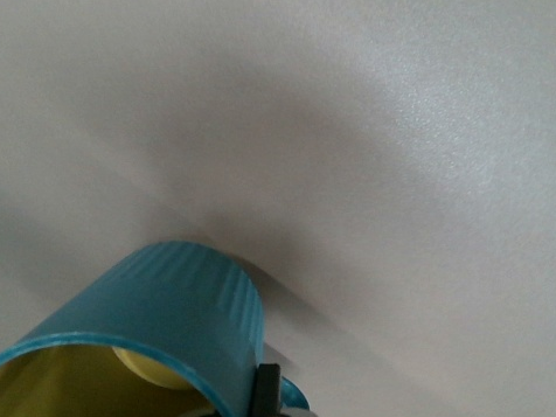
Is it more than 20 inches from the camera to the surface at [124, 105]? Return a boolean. False
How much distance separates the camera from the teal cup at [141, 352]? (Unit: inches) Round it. 4 inches.
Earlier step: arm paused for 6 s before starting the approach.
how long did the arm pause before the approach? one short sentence The arm paused for 6 s.
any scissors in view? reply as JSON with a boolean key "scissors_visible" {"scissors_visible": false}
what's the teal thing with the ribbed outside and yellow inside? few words a teal cup
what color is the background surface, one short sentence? The surface is a plain light grey.
